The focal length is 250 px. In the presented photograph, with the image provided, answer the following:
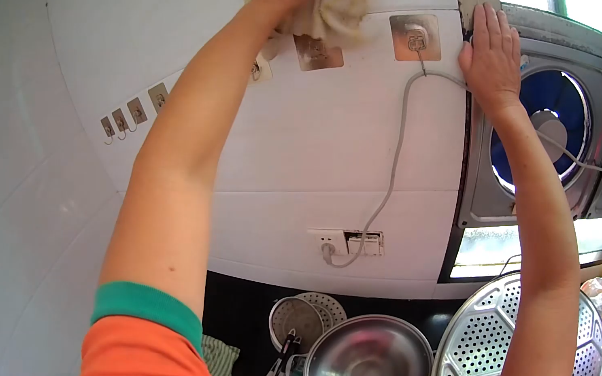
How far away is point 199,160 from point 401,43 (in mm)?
289

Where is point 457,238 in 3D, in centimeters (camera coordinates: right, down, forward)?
(33.0, 10.8, 44.7)

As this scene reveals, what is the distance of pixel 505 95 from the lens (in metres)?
0.208

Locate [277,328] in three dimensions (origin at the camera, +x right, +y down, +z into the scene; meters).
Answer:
(-0.072, 0.426, 0.670)

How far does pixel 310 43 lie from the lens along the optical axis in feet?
1.027

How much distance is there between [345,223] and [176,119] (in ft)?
1.394

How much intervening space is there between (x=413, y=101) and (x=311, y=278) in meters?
0.519

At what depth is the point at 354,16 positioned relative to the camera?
259 mm

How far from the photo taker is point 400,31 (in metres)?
0.264

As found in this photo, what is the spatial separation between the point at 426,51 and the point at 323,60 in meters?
0.146

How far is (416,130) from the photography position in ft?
1.082

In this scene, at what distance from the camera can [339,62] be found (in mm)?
320

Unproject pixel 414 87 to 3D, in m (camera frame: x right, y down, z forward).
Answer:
(0.152, -0.136, 0.293)

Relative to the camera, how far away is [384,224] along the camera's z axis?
490 mm

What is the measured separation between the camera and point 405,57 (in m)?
0.285

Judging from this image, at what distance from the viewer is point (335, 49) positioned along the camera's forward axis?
1.011 ft
